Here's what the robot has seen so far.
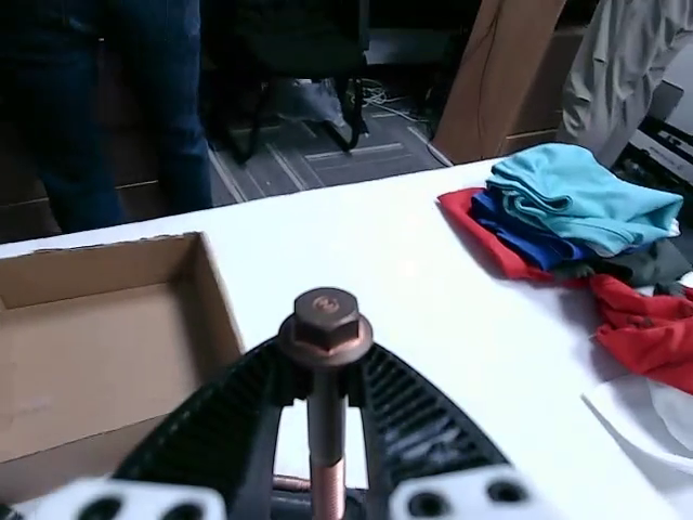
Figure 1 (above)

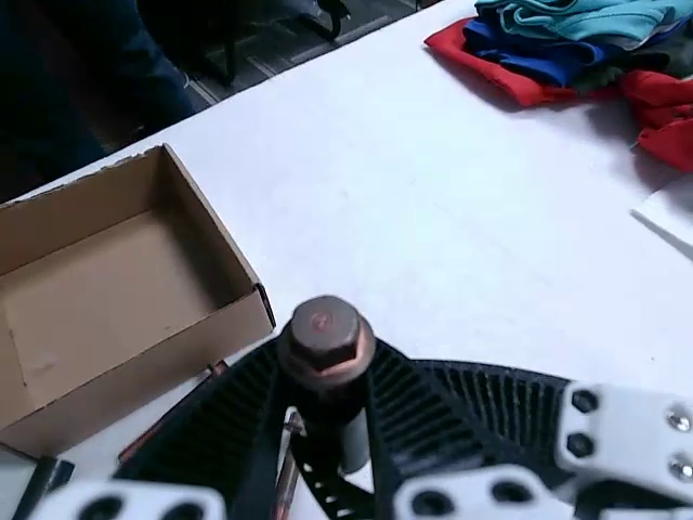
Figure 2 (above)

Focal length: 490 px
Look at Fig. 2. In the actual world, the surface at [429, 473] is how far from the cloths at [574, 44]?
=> 42.3 centimetres
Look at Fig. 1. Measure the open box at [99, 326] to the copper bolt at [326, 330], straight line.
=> 31.4 centimetres
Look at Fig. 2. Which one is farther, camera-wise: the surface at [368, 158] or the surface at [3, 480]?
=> the surface at [368, 158]
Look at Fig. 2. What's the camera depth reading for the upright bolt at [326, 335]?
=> 11.3 centimetres
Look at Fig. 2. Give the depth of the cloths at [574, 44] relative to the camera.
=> 40.3 centimetres
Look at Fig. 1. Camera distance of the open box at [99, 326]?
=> 36.9 centimetres
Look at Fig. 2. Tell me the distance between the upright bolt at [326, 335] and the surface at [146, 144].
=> 37.4 centimetres
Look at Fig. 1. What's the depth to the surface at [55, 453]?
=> 26.6 centimetres
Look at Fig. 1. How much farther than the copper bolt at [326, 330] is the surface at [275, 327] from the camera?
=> 28.8 centimetres
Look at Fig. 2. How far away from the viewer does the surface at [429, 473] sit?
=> 8.1 centimetres
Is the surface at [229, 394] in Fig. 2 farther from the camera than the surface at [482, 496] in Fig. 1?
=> yes
